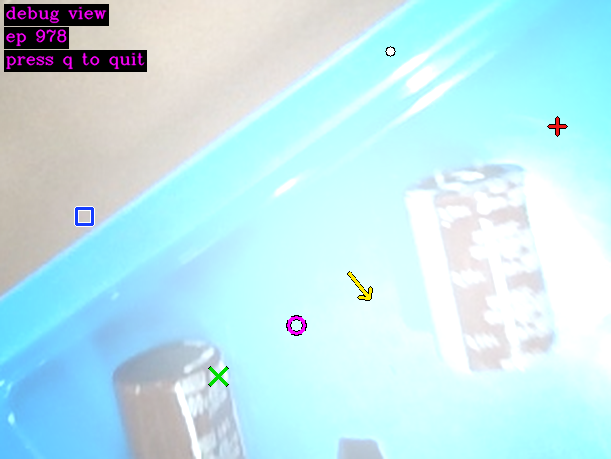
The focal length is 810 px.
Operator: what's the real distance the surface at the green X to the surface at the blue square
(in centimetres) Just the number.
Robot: 5.8
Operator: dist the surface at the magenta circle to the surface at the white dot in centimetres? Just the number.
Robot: 8.3
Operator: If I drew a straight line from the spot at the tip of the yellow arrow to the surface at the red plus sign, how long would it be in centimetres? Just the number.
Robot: 6.7
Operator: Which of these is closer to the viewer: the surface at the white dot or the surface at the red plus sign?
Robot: surface at the white dot
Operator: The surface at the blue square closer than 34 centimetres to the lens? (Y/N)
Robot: Y
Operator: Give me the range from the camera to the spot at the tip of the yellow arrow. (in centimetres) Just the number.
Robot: 22.8
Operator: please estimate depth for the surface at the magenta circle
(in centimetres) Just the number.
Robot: 22.9
